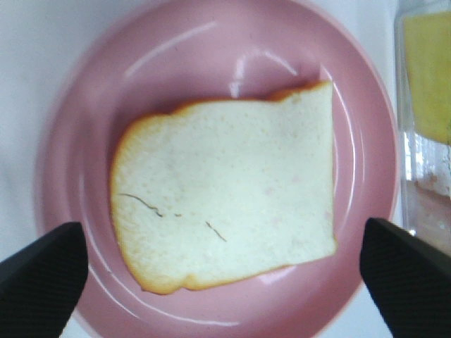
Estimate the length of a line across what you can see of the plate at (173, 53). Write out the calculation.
Actual size ≈ 21.0 cm
Edges: (36, 169), (397, 169)
Size in the image = 397 - 36 = 361 px
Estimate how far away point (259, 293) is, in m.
0.23
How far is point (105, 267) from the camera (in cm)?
18.6
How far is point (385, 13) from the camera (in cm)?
23.7
